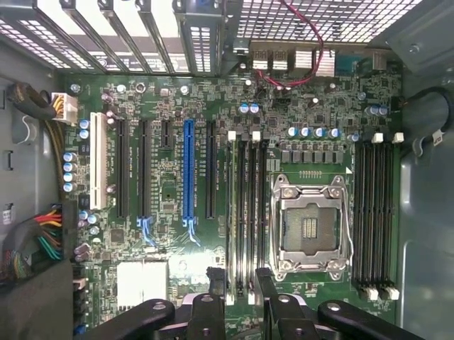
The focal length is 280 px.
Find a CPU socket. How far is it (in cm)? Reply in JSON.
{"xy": [309, 228], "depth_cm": 27.0}
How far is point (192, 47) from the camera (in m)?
0.201
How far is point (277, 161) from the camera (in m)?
0.270
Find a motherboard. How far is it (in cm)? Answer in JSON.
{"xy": [238, 173], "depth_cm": 26.7}
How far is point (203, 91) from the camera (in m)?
0.265
